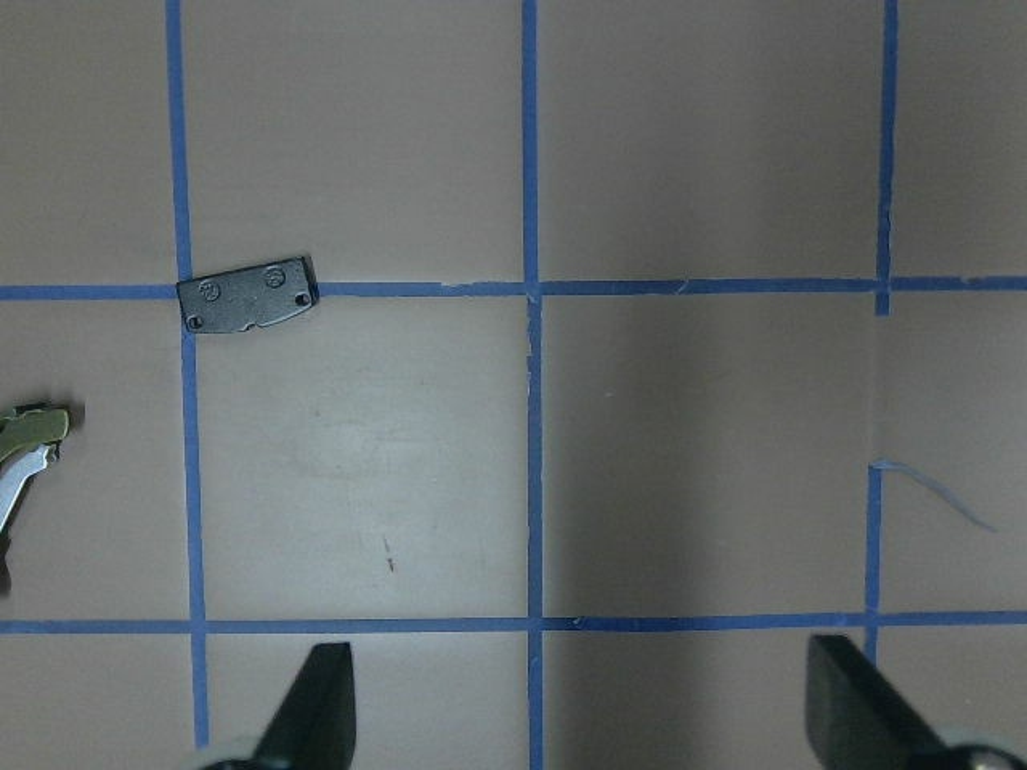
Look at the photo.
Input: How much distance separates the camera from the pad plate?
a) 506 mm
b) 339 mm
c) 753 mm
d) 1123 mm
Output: a
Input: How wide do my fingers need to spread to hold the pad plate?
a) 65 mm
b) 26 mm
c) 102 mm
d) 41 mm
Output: d
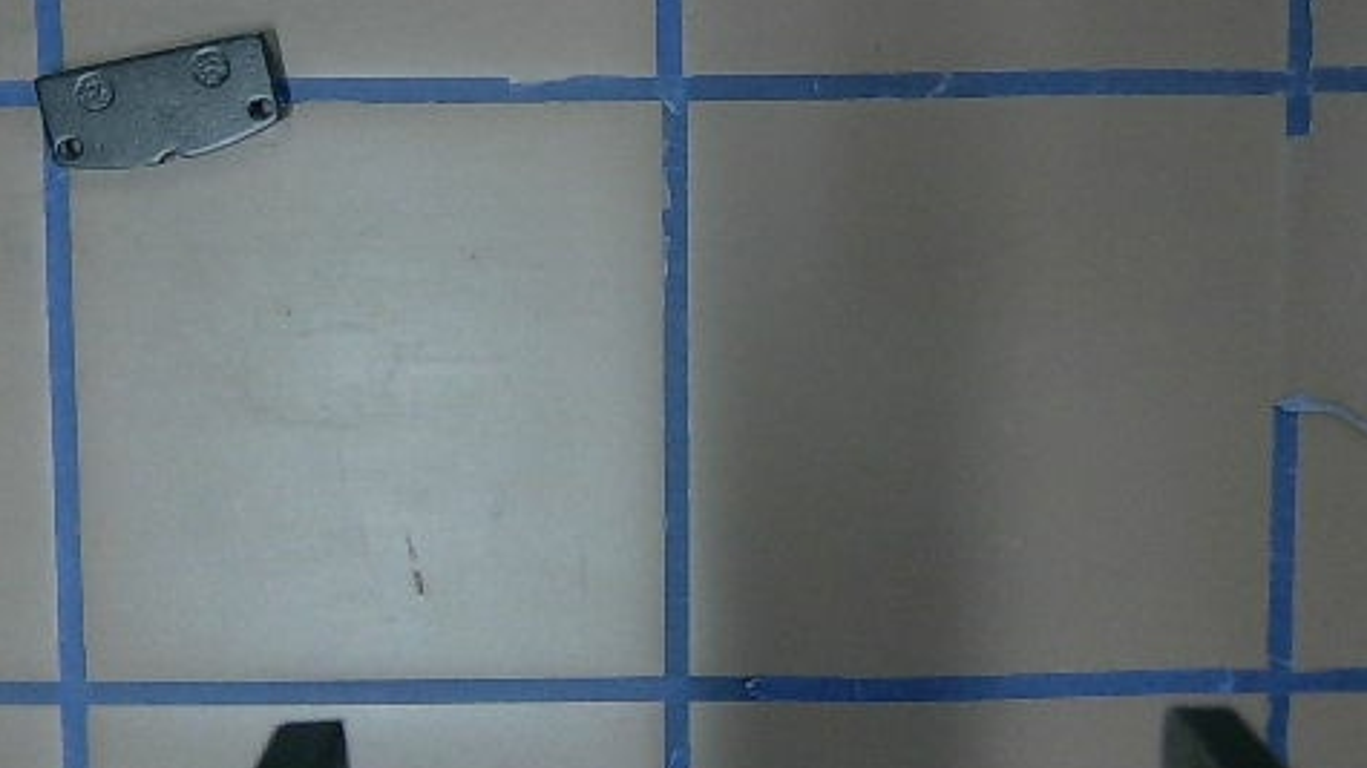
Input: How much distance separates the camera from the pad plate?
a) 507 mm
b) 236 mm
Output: a
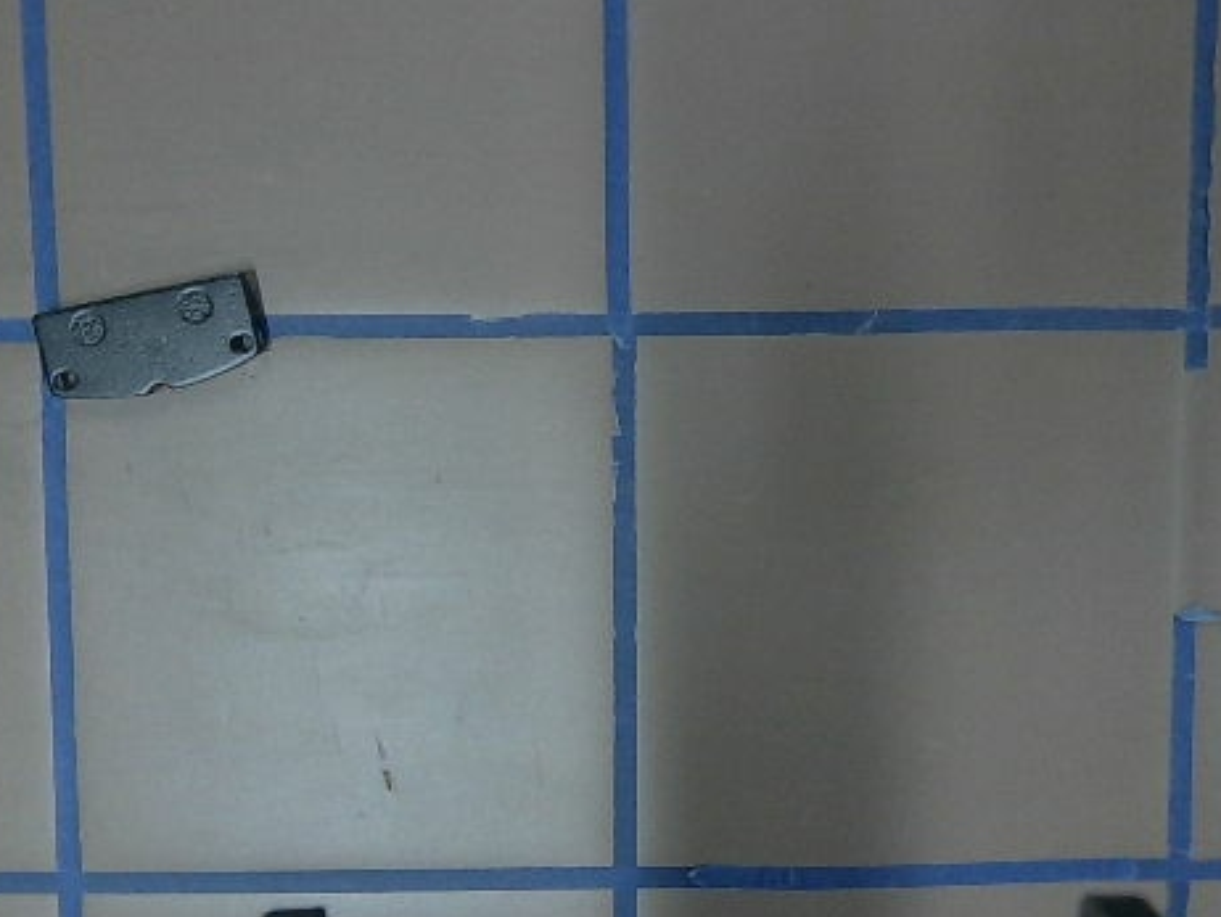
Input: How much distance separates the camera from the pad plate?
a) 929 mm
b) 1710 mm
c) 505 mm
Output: c
